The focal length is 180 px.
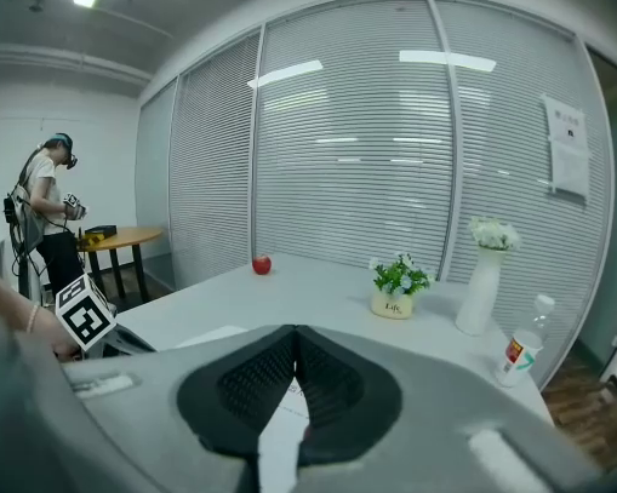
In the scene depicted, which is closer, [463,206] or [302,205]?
[463,206]

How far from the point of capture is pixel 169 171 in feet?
4.731

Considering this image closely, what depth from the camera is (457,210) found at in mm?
683

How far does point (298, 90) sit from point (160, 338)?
50.44 inches

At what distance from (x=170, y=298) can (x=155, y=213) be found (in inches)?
73.04

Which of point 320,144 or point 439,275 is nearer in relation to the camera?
point 439,275

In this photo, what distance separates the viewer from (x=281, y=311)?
0.511m

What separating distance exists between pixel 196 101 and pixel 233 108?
54.6cm

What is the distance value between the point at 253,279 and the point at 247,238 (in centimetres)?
54.4

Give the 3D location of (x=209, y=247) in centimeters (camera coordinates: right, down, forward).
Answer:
(-81.5, 1.8, 137.9)

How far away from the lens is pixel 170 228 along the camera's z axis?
1586 mm

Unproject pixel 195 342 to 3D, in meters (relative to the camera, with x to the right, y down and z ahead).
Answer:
(-0.250, 0.221, 0.347)

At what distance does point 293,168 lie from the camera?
972 mm

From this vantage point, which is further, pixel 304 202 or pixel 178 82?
pixel 178 82

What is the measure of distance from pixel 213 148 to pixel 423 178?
1.392m

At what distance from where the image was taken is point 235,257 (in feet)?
4.169

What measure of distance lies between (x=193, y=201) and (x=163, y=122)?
1.154 metres

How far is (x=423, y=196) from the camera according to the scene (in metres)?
0.757

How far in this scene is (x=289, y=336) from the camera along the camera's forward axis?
0.334 feet

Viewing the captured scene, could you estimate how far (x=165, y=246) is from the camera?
5.576 feet

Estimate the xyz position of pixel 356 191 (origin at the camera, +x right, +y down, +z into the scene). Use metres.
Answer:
(0.244, -0.269, 0.871)

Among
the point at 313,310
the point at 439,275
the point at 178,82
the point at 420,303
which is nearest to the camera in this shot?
the point at 313,310

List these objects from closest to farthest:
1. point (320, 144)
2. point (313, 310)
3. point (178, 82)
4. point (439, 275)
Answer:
1. point (313, 310)
2. point (439, 275)
3. point (320, 144)
4. point (178, 82)
